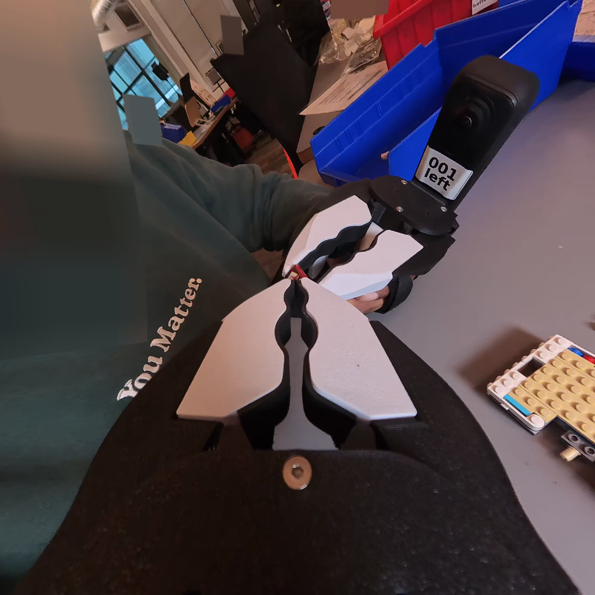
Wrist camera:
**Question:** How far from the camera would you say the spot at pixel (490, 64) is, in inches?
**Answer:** roughly 5.6 inches

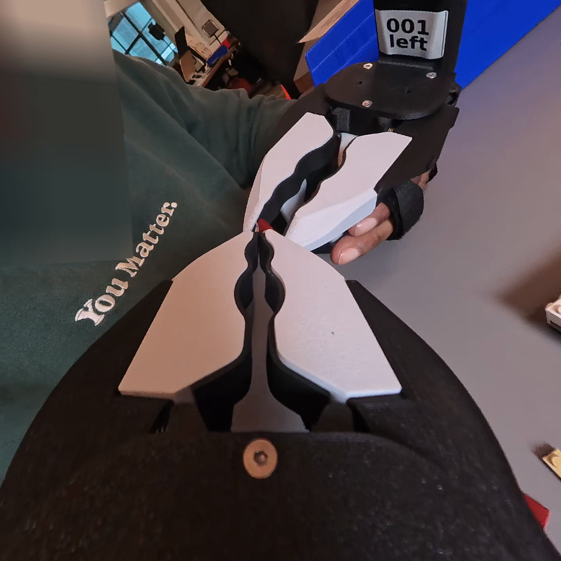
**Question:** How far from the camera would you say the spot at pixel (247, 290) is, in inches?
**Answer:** roughly 4.1 inches

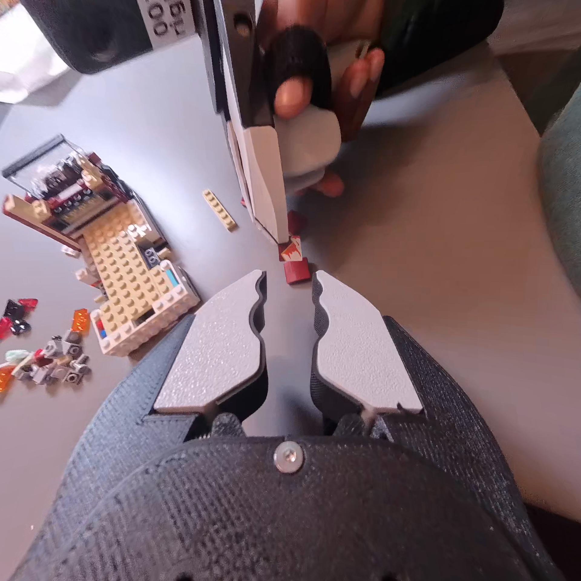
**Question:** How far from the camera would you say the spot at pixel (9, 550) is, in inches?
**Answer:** roughly 5.5 inches

